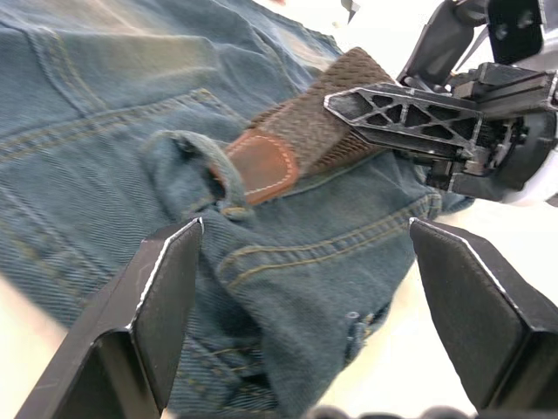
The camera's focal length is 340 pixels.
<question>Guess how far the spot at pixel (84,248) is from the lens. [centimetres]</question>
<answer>I'd say 11.2 cm.</answer>
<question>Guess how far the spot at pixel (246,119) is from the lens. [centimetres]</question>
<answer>I'd say 22.6 cm.</answer>
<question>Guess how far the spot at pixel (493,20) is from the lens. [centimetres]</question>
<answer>I'd say 17.6 cm.</answer>
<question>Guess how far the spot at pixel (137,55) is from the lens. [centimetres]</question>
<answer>I'd say 20.2 cm.</answer>
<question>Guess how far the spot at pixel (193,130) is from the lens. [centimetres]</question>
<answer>I'd say 18.7 cm.</answer>
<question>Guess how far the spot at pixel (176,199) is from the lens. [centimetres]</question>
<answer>I'd say 13.3 cm.</answer>
